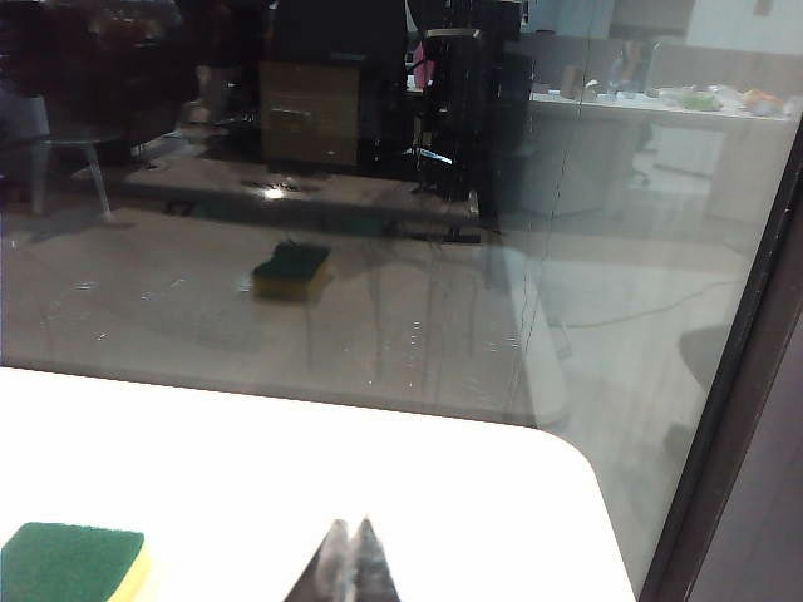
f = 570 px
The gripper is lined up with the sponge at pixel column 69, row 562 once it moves 167 millimeters left and 186 millimeters down.
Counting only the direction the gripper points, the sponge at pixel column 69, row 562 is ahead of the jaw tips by 113 millimeters.
